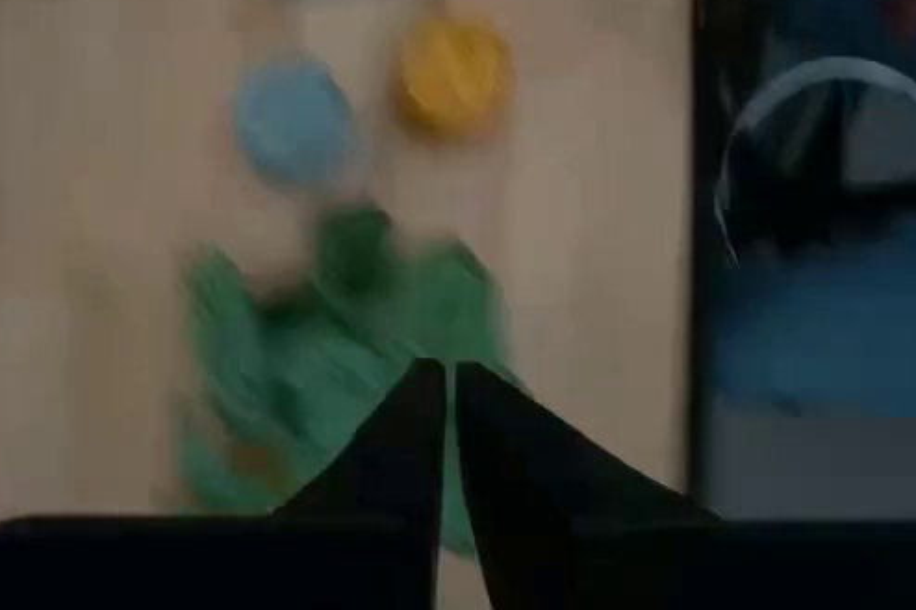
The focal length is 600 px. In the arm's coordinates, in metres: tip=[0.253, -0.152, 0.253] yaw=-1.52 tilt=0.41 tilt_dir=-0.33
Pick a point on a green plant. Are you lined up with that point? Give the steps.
Green plant: pixel (332, 351)
Where the gripper would land: (344, 327)
Error right in the picture ≈ -0.007 m
Error up in the picture ≈ -0.013 m
Picture right, in the arm's axes = (cos(yaw), sin(yaw)) = (cos(-1.52), sin(-1.52)) = (0.051, -0.999)
Picture up, in the arm's axes = (-sin(yaw), cos(yaw)) = (0.999, 0.051)
Move = error right * picture right + error up * picture up = -0.007 * (0.051, -0.999) + (-0.013) * (0.999, 0.051) = (-0.013, 0.006) m
Target = tip + move = (0.253, -0.152) + (-0.013, 0.006) = (0.240, -0.146) m
Length of the move = sqrt((-0.013)^2 + 0.006^2) = 0.014 m
Lined up (within 0.02 m)? 0.014 < 0.02, so yes
